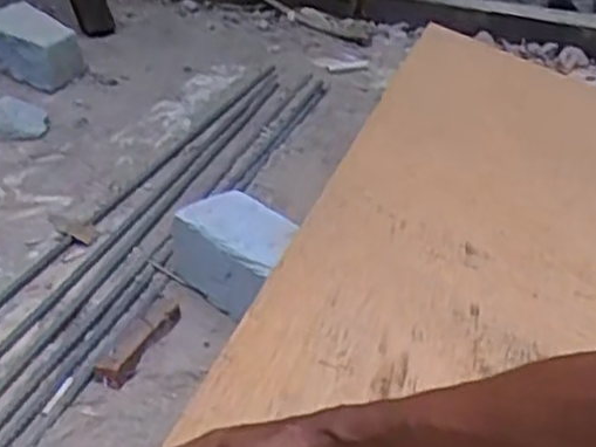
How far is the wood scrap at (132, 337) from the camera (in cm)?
95.0
